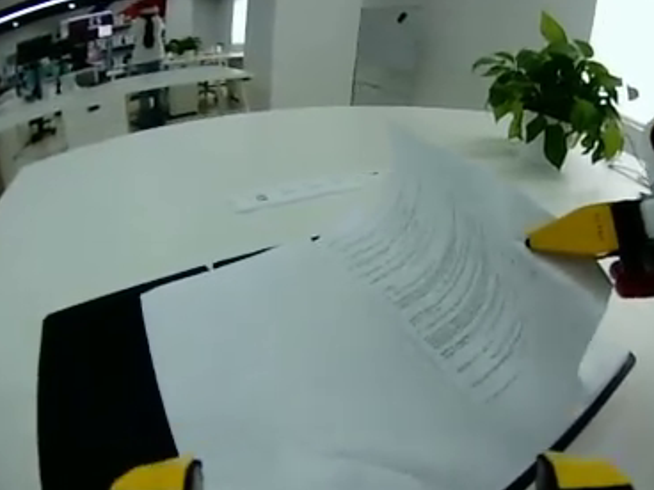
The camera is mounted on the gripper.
Measure how much further back the spot at pixel [311, 221] is relative to the spot at pixel [530, 480]. Tell me briefly.
=> 11.1 inches behind.
Can you tell how far the spot at pixel [583, 16] is from the camera? Tell me briefly.
=> About 66.7 inches from the camera.
what depth is the spot at pixel [336, 400] at
Tell me briefly.
=> Estimated at 9.1 inches.
distance from camera to the spot at pixel [617, 137]? Tell me briefly.
=> Somewhere near 27.0 inches.
Which one is less deep in the scene, the spot at pixel [164, 309] or the spot at pixel [436, 59]? Tell me briefly.
=> The spot at pixel [164, 309] is in front.
Estimate the real-world distance between the spot at pixel [311, 221] and the spot at pixel [530, 480]. Tell me briefly.
=> 14.3 inches
